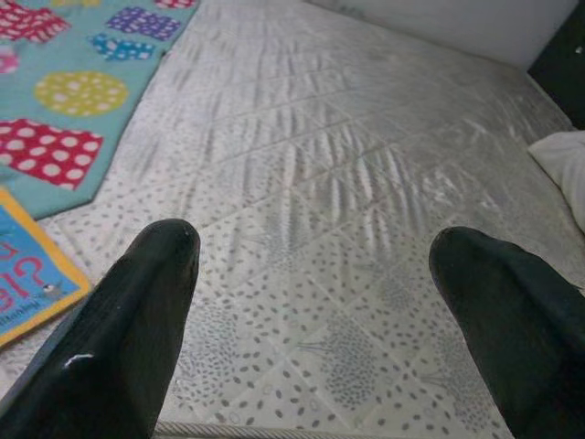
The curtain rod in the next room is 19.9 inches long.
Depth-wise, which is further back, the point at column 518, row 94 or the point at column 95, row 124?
the point at column 518, row 94
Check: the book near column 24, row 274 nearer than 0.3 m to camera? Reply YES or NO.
NO
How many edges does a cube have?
Twelve edges
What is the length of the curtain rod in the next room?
19.9 inches
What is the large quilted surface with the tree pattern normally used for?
It is normally used for lying or sleeping on.
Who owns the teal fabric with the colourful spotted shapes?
The photo can't tell us who owns it.
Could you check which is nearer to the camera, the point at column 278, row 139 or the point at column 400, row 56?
the point at column 278, row 139
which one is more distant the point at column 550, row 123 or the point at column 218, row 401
the point at column 550, row 123
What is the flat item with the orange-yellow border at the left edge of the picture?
A book
